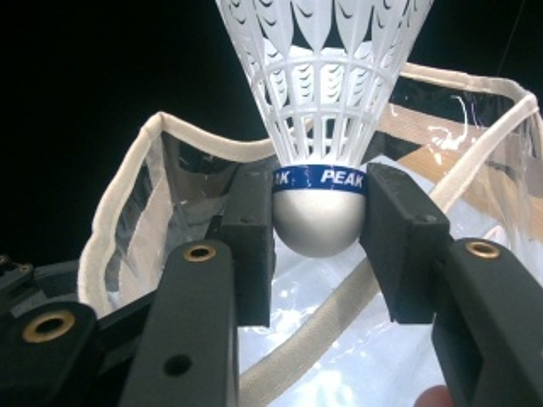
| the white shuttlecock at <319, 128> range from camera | 10 centimeters |
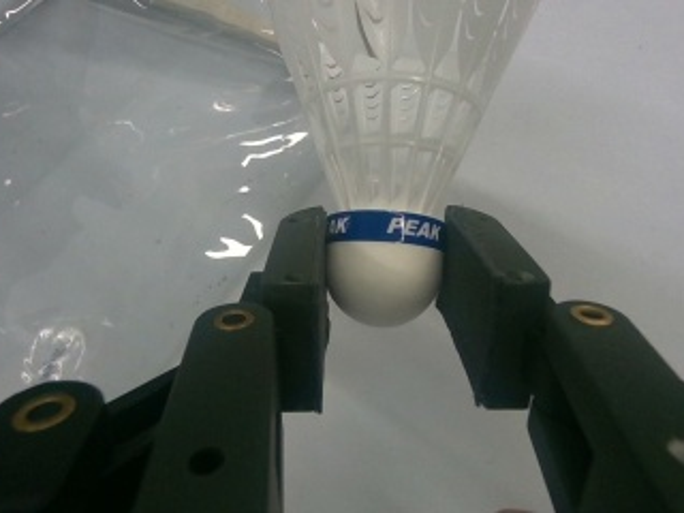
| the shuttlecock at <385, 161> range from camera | 10 centimeters |
